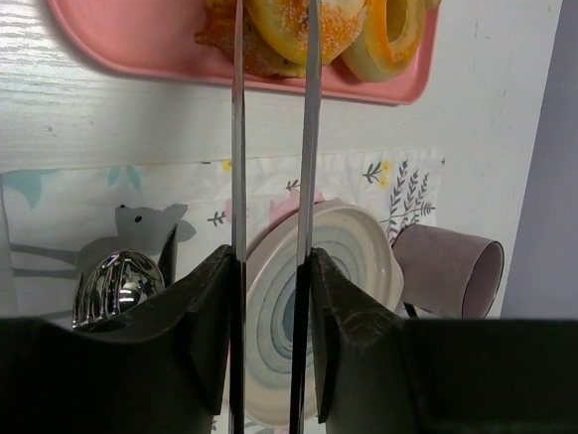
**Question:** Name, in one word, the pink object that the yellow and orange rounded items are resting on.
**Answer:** Tray

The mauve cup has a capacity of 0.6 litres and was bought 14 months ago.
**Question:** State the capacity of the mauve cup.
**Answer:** The mauve cup has a capacity of 0.6 litres.

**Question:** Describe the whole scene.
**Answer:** A gripper with two long, thin fingers reaches over a pale surface toward a pink tray holding yellow and orange rounded items. Below the tray is a white sheet with a plant and flower print, with a round white dish and a shiny silver object on it. A greyish-mauve cup lies on its side to the right.

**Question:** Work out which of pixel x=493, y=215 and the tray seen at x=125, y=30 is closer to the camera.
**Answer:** the tray seen at x=125, y=30

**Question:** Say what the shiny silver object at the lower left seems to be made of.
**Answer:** It seems to be made of polished metal.

